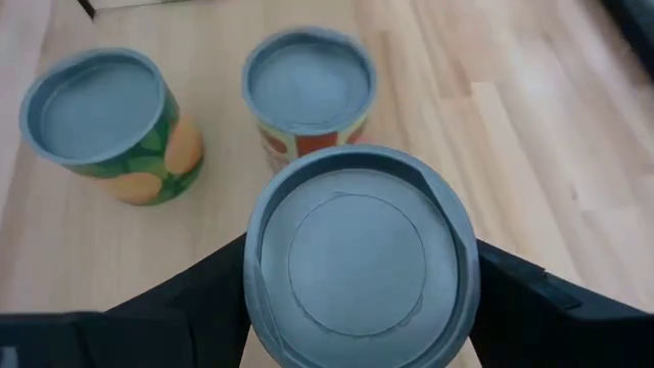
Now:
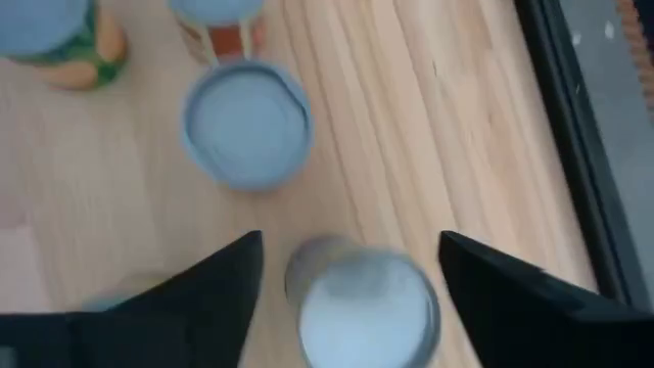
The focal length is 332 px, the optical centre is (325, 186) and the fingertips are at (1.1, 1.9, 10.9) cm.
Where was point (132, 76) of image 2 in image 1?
[202, 189]
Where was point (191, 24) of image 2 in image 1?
[276, 133]
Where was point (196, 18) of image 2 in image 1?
[283, 127]
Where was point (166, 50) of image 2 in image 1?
[244, 163]
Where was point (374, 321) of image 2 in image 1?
out of view
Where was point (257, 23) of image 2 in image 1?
[356, 131]
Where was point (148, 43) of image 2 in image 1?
[227, 155]
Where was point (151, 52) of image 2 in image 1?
[228, 164]
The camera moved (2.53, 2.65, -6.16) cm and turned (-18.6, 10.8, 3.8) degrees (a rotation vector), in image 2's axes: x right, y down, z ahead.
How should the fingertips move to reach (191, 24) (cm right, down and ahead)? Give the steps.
Match in image 1: (276, 133)
Lens distortion: small, but the point shifts too little to triangulate reliably
Depth ~ 19.8 cm
Right of the camera ~ -8.1 cm
Down from the camera ~ -9.8 cm
From the fingertips = (right, down, depth) - fingertips = (-8.1, -9.8, 19.8) - (1.1, 1.9, 10.9) = (-9.2, -11.7, 8.9) cm
Between the fingers? no
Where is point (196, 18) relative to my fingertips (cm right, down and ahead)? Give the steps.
Match in image 1: (283, 127)
Lens distortion: small, but the point shifts too little to triangulate reliably
Depth ~ 19.3 cm
Right of the camera = (x - centre x) * depth / focal length = (196 - 325) * 19.3 / 332 = -7.5 cm
Down from the camera = (y - centre y) * depth / focal length = (18 - 186) * 19.3 / 332 = -9.8 cm
From the fingertips = (right, down, depth) - fingertips = (-7.5, -9.8, 19.3) - (1.1, 1.9, 10.9) = (-8.6, -11.7, 8.4) cm
Between the fingers? no
